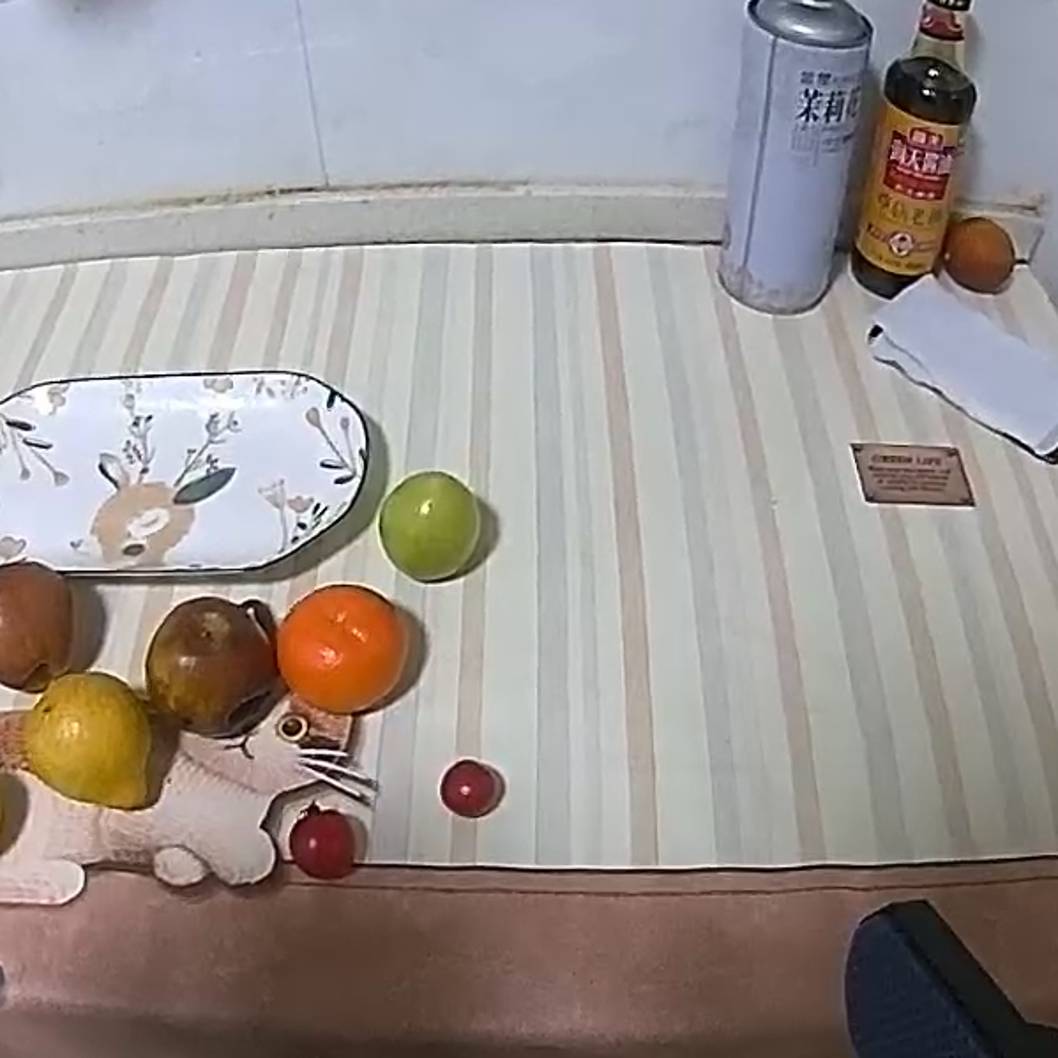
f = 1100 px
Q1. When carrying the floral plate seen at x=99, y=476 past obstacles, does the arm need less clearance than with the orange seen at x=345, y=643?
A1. no

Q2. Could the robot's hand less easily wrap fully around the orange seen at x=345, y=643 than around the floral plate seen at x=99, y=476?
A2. no

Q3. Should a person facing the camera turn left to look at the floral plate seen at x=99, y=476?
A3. no

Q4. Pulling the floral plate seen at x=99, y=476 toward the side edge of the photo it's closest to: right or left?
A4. left

